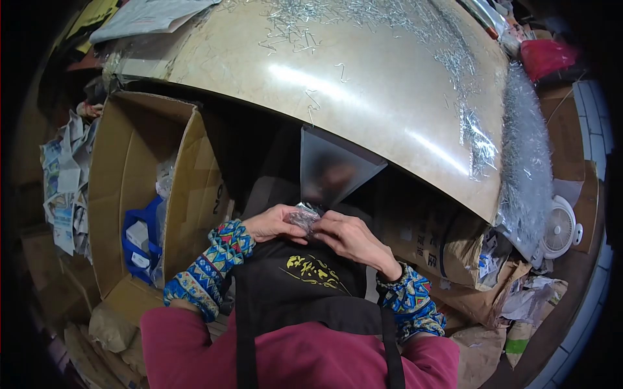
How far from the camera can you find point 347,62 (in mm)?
262

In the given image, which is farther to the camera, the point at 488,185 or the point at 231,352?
the point at 488,185

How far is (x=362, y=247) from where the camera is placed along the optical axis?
31.2cm

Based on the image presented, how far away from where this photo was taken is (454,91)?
0.290m

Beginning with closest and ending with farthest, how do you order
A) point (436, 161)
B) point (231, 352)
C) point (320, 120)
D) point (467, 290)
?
point (231, 352) < point (320, 120) < point (436, 161) < point (467, 290)

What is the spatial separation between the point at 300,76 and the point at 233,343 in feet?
1.198

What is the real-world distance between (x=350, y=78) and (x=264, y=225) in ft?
0.983

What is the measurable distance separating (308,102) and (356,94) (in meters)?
0.076

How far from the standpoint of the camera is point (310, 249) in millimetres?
420

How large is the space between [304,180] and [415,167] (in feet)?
0.653

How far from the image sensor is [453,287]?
70.3 cm

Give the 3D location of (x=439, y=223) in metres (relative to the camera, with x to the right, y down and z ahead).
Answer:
(0.465, 0.087, 0.622)

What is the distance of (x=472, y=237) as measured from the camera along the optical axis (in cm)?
48.7

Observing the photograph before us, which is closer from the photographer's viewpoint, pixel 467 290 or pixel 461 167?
pixel 461 167

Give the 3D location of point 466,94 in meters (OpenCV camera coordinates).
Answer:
(0.339, -0.233, 0.293)

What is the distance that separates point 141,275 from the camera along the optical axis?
1.547ft

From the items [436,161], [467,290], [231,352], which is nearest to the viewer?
[231,352]

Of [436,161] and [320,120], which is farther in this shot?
[436,161]

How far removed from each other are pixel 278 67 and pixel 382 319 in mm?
422

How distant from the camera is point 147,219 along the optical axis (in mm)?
438

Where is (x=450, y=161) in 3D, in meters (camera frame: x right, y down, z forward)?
(0.264, -0.073, 0.311)

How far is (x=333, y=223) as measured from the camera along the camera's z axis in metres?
0.330

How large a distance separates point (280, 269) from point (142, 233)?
52.0 cm
